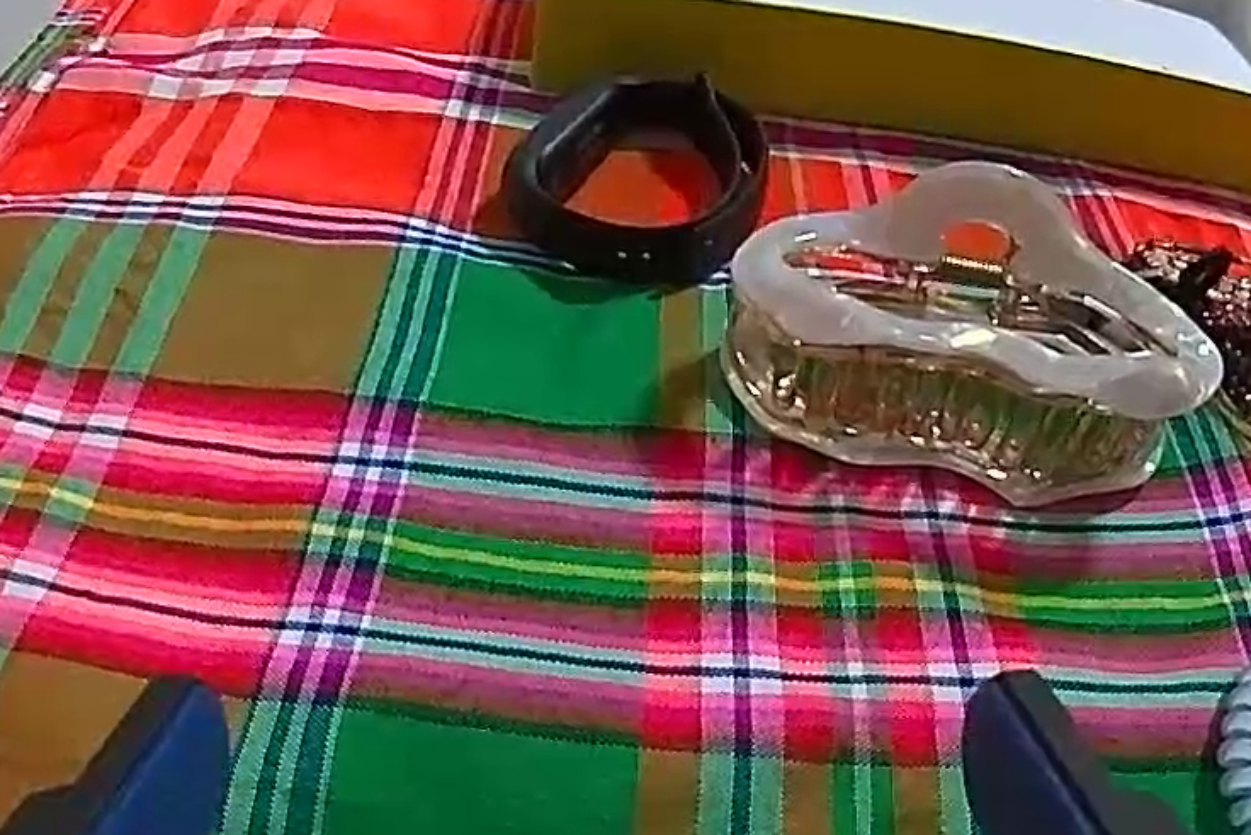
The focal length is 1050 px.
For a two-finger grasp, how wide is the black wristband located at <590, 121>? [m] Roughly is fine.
~0.06m
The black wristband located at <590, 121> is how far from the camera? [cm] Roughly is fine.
~24cm
